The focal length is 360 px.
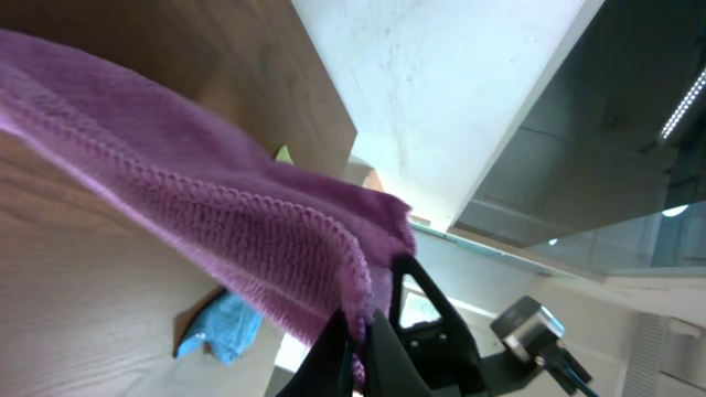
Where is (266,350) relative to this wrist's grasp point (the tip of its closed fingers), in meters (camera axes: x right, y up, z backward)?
(-0.216, -0.331, -0.769)

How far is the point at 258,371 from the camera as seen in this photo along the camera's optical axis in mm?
860

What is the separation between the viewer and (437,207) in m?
1.613

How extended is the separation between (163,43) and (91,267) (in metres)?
0.217

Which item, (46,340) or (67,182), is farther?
(46,340)

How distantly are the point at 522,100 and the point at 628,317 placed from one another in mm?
2611

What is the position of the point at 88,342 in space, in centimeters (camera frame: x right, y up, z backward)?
(-26.7, -14.3, -35.3)

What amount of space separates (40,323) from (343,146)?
0.715 m

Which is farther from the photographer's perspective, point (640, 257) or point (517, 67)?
point (640, 257)

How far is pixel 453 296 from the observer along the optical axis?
2541 millimetres

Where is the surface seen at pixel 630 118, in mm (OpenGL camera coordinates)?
(757, 224, -978)

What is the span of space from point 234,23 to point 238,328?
1.488 ft

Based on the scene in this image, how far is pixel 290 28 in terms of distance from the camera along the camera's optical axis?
0.515m

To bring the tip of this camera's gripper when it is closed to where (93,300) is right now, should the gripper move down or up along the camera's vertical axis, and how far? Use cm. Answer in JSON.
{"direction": "down", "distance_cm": 6.4}

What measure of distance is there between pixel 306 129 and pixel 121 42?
39.8 cm

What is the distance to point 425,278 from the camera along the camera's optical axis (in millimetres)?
268

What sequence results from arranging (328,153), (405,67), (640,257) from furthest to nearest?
1. (640,257)
2. (328,153)
3. (405,67)

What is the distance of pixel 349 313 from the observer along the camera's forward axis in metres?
0.083

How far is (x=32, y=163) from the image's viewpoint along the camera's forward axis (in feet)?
0.833

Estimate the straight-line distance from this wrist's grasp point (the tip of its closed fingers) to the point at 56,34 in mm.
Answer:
291

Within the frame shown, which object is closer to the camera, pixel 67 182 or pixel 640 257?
pixel 67 182

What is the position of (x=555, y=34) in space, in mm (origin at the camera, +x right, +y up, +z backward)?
(274, 227, -488)

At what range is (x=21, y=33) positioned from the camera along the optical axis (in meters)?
0.223

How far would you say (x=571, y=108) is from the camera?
1.005 meters

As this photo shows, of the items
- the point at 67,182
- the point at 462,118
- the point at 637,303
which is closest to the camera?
the point at 67,182

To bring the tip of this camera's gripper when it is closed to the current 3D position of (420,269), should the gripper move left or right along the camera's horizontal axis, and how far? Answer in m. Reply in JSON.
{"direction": "right", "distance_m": 0.050}

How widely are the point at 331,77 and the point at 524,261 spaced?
2.039 m
